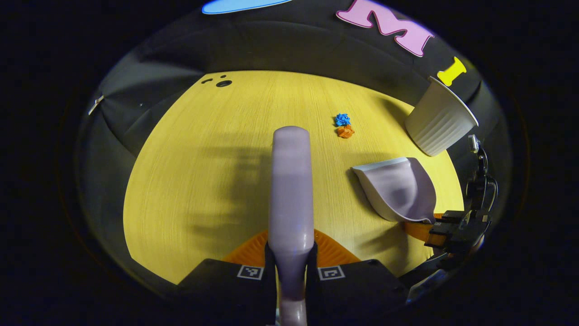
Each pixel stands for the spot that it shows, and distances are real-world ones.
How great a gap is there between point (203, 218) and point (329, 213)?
0.635 feet

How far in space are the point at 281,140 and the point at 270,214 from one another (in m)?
0.07

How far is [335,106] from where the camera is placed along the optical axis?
0.35 metres

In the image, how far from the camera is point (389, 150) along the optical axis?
0.29 m

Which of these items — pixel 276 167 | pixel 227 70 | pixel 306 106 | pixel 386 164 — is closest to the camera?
pixel 276 167

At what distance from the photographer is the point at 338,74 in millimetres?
418

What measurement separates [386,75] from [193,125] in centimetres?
67.2

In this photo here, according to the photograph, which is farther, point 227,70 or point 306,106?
point 227,70

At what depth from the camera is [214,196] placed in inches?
7.80

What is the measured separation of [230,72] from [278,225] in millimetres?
600

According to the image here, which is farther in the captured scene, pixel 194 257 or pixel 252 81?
pixel 252 81

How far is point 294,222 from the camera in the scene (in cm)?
10.3

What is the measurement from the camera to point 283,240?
9.7cm

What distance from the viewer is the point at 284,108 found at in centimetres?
31.6

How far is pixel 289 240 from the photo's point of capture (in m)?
0.10

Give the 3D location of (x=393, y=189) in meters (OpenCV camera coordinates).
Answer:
(0.213, 0.055, 0.239)

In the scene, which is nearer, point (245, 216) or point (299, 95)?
point (245, 216)

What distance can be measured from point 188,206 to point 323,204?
21.7 centimetres

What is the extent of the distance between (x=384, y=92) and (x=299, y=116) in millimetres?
485

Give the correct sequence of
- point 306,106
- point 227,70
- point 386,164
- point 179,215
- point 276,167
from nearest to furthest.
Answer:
point 276,167, point 179,215, point 386,164, point 306,106, point 227,70

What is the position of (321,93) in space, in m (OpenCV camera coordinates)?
(0.095, -0.247, 0.375)

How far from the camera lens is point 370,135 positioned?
0.31 meters

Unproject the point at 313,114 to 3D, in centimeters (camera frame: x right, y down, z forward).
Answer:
(5.6, -13.7, 31.6)
